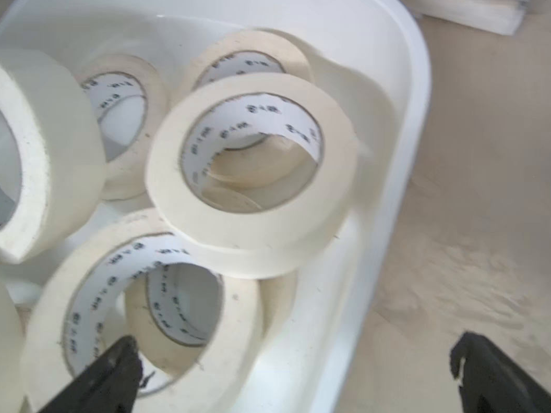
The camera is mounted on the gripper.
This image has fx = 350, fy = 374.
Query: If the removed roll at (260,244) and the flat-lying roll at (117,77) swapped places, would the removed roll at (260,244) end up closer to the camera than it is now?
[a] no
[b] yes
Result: a
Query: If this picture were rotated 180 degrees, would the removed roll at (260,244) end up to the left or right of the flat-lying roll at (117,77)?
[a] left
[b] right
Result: a
